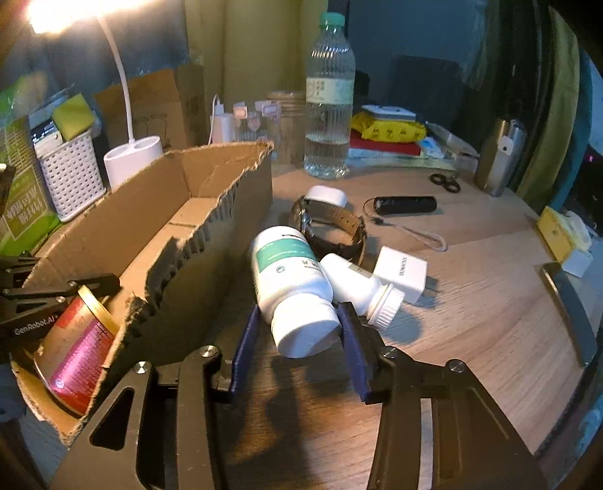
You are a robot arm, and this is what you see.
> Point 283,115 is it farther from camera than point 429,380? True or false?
True.
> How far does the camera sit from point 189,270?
Maybe 10.5 centimetres.
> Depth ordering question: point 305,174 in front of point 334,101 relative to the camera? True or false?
False.
